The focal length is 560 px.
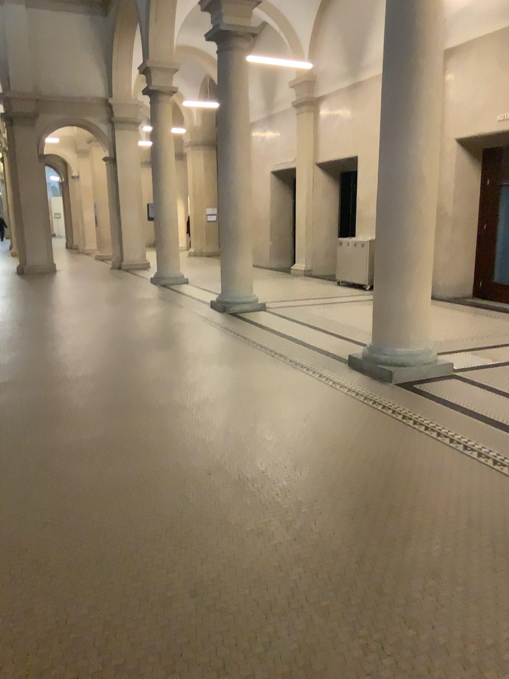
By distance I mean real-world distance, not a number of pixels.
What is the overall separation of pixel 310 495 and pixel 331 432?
0.94 meters

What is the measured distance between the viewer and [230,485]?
10.6 feet

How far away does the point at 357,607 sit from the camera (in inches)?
87.5

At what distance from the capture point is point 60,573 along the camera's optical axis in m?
2.45

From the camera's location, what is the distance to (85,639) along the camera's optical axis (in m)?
2.07

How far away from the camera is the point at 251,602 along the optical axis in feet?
7.41

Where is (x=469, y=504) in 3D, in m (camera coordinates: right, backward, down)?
(1.15, -2.99, 0.91)

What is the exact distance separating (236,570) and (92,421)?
213 cm

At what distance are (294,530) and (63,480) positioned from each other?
142 centimetres

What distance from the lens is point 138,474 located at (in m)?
3.37

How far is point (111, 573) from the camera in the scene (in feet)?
8.02

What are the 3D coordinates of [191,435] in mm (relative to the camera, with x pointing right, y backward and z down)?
(-444, -3992, 730)

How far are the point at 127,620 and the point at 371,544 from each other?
3.77 feet

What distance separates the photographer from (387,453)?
3621mm

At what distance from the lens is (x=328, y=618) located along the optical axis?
2168 millimetres

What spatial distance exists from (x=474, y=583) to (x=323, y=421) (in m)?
1.92

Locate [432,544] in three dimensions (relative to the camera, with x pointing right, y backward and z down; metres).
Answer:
(0.84, -2.64, 0.99)
